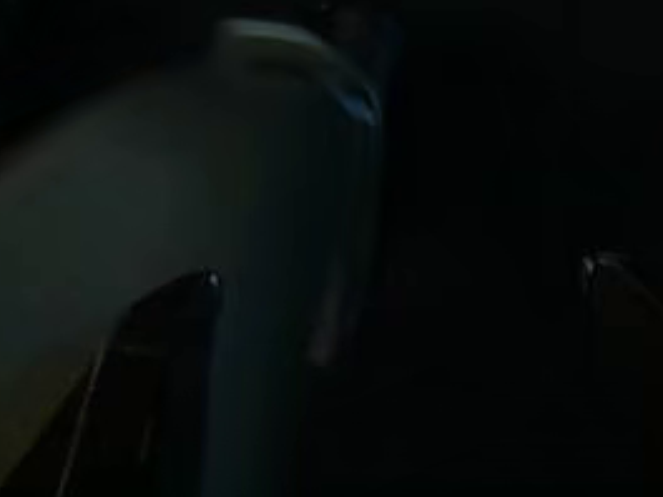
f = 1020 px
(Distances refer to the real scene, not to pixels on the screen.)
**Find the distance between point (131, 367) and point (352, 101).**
I get 193 mm.

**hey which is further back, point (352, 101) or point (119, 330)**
The more distant is point (352, 101).

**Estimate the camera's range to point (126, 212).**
Roughly 156 mm.

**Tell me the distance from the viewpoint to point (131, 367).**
89 mm or so.

